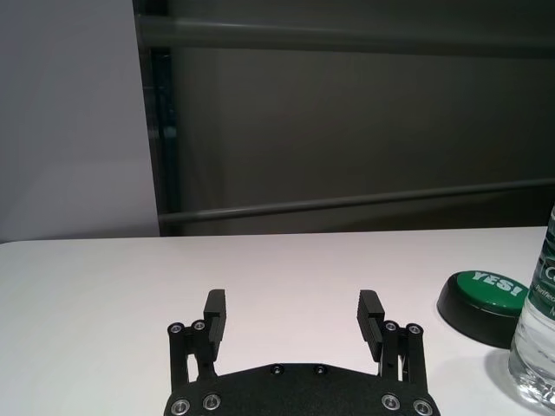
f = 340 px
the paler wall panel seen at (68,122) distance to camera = 17.8 in
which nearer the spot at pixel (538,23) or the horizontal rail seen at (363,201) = The horizontal rail seen at (363,201)
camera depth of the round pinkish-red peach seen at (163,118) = Can't see any round pinkish-red peach
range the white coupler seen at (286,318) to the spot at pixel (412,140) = Not in the image
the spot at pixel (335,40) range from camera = 26.0 in
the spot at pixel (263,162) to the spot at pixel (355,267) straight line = 20.4 in
